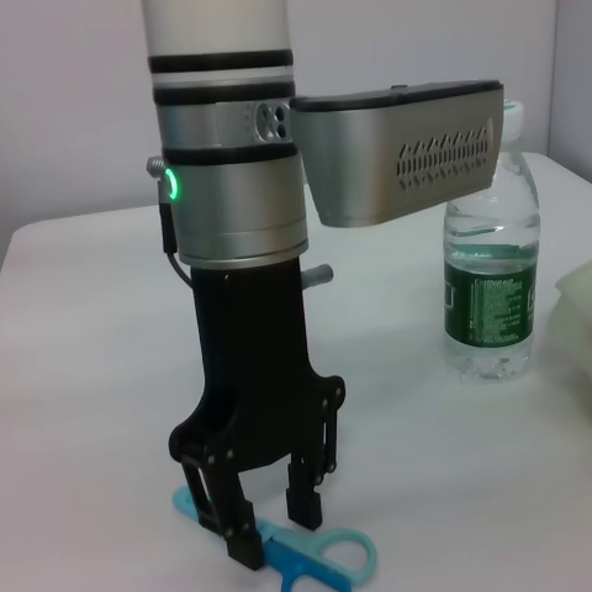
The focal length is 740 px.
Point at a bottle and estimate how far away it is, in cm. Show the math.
Location: (492, 225)
Endpoints: (444, 240), (538, 240)
Size in pixels = 538 - 444 = 94 px
Real size ≈ 5.8 cm
Distance = focal length * real size / size in pixels = 740 * 5.8 / 94 = 45.7 cm
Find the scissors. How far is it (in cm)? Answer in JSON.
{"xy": [292, 554], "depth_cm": 38.1}
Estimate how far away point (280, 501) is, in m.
0.418
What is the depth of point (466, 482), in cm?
42.5
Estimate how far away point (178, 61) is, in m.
0.291
